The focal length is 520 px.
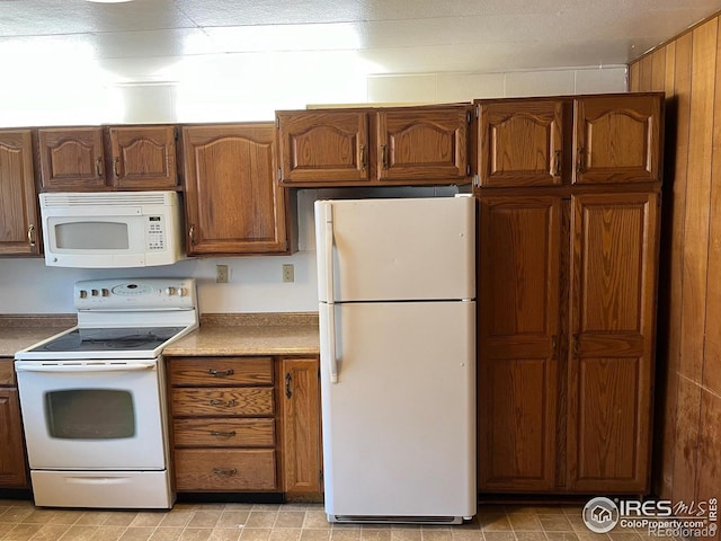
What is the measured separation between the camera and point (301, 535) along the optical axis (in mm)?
2385

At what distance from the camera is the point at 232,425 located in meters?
2.56

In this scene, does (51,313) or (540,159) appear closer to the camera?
(540,159)

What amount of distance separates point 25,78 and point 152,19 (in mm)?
1387

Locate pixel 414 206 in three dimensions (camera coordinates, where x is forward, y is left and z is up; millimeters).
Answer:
(2242, -229, 272)

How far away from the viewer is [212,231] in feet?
8.88

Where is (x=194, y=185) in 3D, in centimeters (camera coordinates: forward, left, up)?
(267, 85, 43)

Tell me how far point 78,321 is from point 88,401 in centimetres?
67

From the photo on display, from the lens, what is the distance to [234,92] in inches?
115

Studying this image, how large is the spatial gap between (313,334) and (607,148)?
65.7 inches

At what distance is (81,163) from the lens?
8.73 feet

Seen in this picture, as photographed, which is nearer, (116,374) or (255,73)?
(116,374)

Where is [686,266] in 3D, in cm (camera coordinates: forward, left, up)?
(224, -139, 2)

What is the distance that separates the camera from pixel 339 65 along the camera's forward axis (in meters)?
2.79

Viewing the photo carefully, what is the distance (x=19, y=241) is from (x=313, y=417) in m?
1.79

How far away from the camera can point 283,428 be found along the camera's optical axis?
2553 millimetres

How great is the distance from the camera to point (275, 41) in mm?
2359

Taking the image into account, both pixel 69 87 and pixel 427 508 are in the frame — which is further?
pixel 69 87

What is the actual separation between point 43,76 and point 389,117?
201 cm

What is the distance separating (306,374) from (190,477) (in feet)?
2.56

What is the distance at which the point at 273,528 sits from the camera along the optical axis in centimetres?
244
